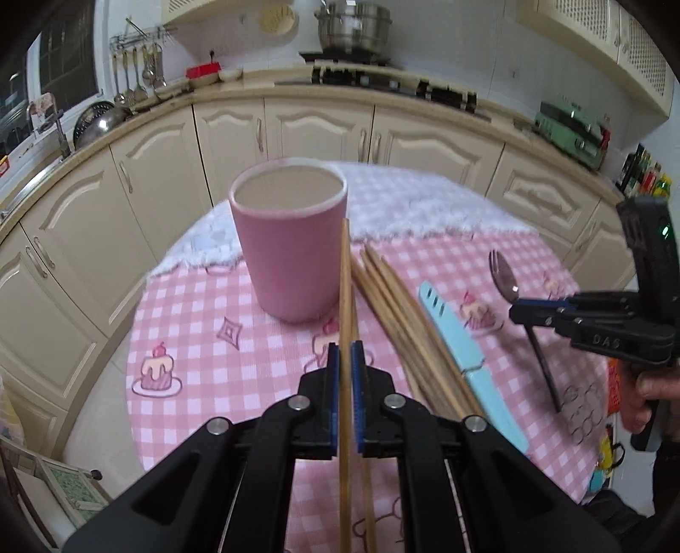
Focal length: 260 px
Work out how far the spork @ [502, 277] is from the camera's viewpoint. [cm]
=> Approximately 19.0 centimetres
Pick the farther one: the pink cup @ [293, 238] or the light blue knife @ [463, 349].
=> The light blue knife
What's the depth to the pink checked tablecloth @ [205, 340] (cm)?
=> Approximately 20.1 centimetres
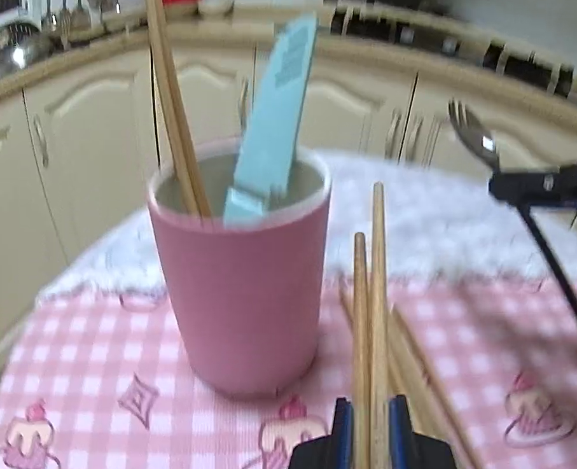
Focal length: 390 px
Work out how far the pink cup @ [243, 293] is from the camera's viewpoint. [cm]
=> Approximately 15.8 centimetres
Pick the farther one: point [270, 279] or point [394, 120].
=> Point [394, 120]
What's the depth to point [348, 289] (cm)?
=> Approximately 26.8 centimetres
